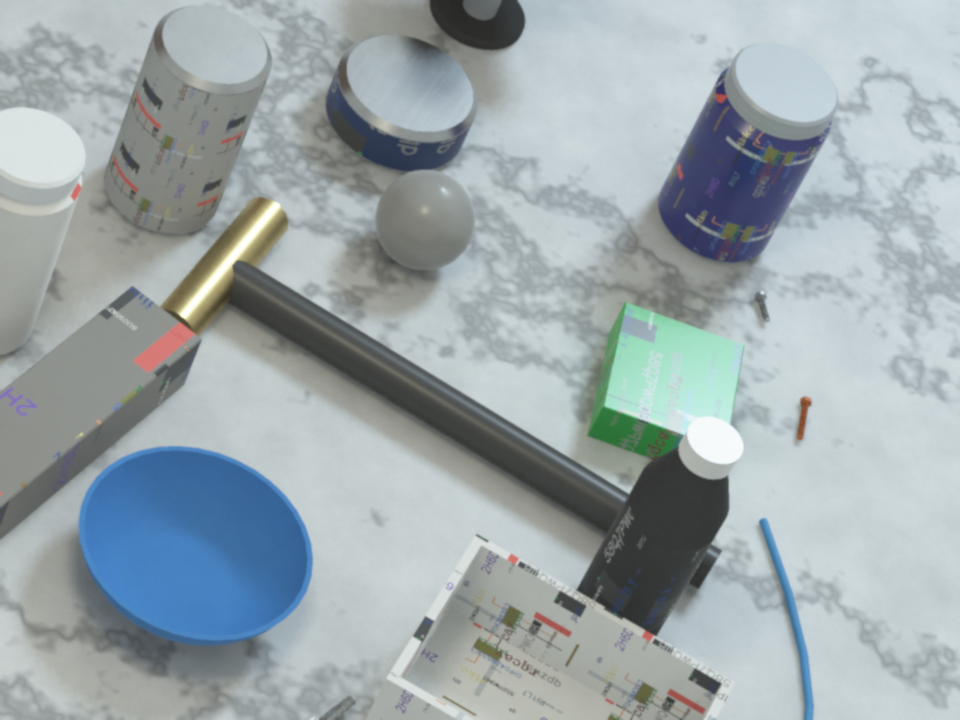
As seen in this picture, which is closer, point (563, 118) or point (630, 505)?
point (630, 505)

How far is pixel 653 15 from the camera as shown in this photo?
2.281 metres

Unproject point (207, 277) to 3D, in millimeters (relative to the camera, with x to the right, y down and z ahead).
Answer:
(-148, -45, 1983)

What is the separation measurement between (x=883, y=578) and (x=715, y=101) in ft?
0.952

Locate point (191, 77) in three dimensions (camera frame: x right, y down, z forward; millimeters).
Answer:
(-153, -150, 1942)

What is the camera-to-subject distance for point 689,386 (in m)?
2.043

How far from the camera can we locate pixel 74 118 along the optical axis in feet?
6.780

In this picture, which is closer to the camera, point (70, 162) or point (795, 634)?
point (70, 162)

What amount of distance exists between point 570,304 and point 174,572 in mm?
334

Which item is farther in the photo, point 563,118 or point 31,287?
point 563,118

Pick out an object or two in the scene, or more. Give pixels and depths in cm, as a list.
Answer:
- bottle (665,527): 186.8 cm

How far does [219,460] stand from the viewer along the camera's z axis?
1894mm

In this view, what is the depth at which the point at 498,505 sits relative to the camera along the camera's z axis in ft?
6.492

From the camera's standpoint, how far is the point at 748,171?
6.866 feet

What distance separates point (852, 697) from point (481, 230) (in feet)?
1.165

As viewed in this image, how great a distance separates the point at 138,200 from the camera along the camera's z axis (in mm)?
2011

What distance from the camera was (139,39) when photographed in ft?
6.968

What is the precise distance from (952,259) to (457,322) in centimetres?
34.4
